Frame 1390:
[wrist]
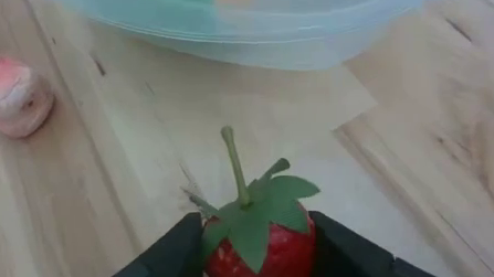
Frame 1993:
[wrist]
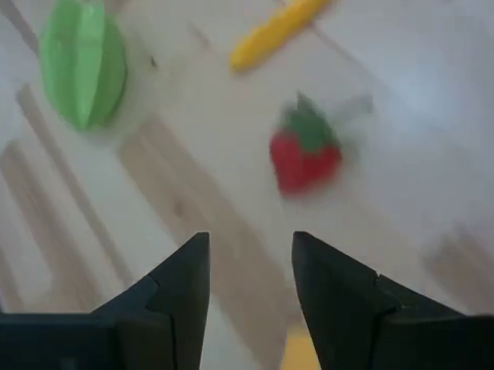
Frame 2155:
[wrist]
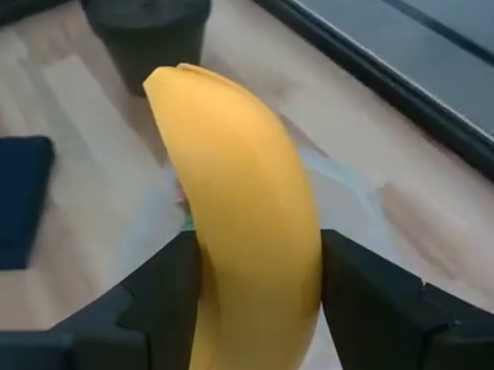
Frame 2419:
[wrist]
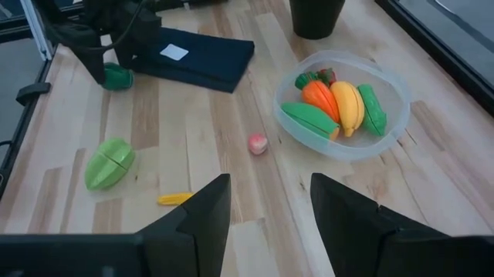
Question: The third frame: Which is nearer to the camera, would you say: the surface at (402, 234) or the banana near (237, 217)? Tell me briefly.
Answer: The banana near (237, 217), I think.

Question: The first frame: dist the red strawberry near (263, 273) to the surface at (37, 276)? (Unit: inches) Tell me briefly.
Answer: Close to 3.1 inches.

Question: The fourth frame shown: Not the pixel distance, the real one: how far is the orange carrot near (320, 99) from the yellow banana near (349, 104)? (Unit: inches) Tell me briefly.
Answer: roughly 1.6 inches

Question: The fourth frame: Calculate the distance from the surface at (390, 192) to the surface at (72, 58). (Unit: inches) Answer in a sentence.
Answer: That's roughly 25.7 inches.

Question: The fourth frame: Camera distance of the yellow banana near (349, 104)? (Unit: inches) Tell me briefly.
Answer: Somewhere near 13.7 inches.

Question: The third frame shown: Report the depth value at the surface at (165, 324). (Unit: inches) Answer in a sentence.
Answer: The depth is 2.7 inches.

